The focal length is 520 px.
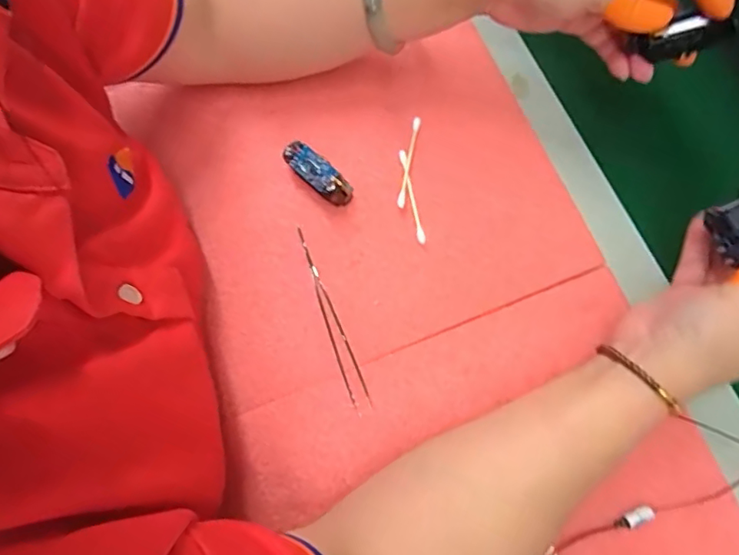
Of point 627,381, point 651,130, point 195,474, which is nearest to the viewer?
point 195,474

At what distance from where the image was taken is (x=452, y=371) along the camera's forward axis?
0.334 metres

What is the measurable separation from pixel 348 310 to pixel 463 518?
146mm

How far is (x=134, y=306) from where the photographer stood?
0.840 ft

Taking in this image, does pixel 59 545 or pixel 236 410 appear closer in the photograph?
pixel 59 545

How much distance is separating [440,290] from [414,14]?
17.7 centimetres

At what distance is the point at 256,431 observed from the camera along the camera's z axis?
332 millimetres

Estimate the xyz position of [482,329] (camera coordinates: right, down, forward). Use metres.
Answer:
(0.074, 0.034, 0.341)

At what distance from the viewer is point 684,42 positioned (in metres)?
0.307

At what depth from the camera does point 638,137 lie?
43.9 cm

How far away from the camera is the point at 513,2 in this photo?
12.37 inches

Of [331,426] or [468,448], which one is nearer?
[468,448]

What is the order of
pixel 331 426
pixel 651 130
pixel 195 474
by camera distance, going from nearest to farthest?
pixel 195 474, pixel 331 426, pixel 651 130

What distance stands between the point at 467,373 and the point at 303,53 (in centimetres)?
24.3

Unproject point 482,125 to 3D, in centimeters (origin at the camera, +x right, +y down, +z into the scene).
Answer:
(8.2, -11.0, 37.7)

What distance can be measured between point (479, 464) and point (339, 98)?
27.2cm

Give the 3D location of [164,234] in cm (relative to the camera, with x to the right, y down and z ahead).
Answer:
(-11.8, -2.5, 30.0)

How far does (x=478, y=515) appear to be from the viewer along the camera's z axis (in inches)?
10.05

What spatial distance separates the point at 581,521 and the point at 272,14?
37.1 cm

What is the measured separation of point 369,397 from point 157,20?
0.836 ft

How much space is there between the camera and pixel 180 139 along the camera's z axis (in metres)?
0.389

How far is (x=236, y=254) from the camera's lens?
0.365 m

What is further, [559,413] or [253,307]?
[253,307]
